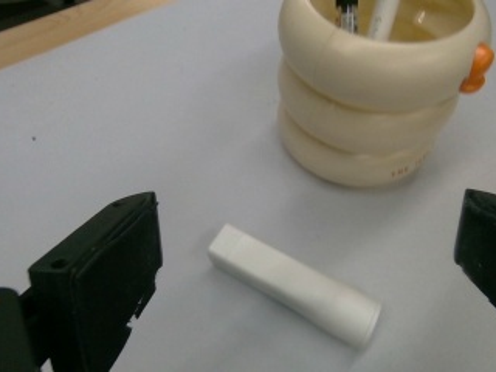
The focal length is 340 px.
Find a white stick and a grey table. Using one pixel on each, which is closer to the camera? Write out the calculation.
White stick: at (293, 293), depth ~ 16.2 cm
Grey table: at (98, 123), depth ~ 24.7 cm
Comparison: 16.2 < 24.7
Closer: white stick
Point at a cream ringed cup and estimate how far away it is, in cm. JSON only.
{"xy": [378, 109], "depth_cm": 15.5}
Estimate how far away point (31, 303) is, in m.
0.061
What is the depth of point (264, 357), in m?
0.165
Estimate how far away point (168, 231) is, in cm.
20.1
